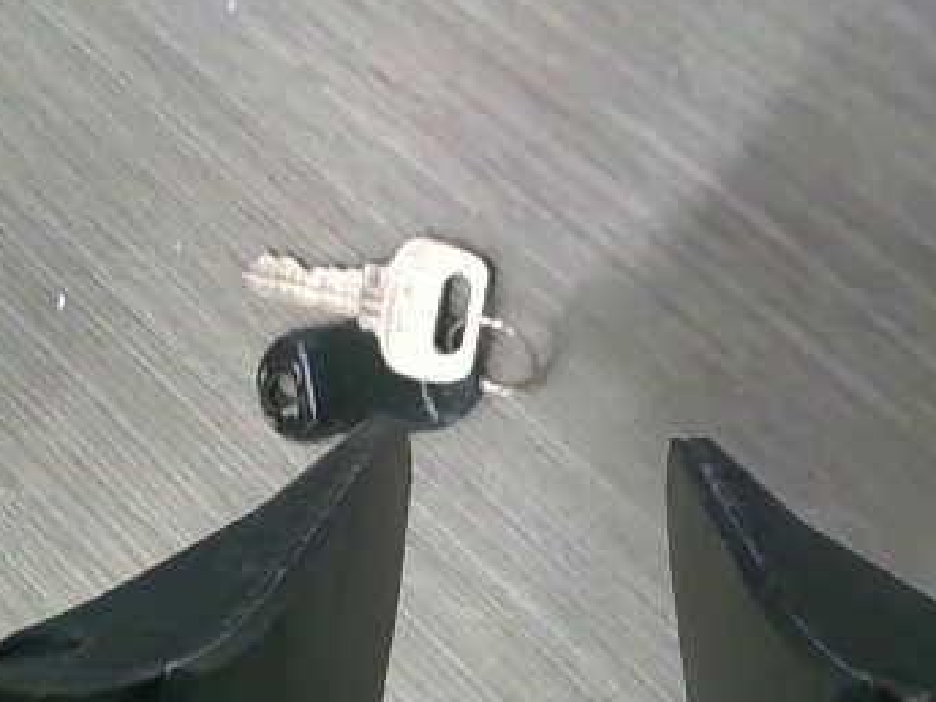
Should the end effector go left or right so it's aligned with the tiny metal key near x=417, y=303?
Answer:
left
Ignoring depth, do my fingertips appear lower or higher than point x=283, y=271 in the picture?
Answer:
lower
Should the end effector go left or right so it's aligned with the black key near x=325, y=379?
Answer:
left
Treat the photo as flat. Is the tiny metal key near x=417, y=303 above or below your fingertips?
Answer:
above
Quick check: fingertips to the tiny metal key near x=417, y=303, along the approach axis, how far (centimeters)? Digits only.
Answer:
4.7
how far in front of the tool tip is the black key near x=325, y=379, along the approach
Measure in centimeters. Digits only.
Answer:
3.6
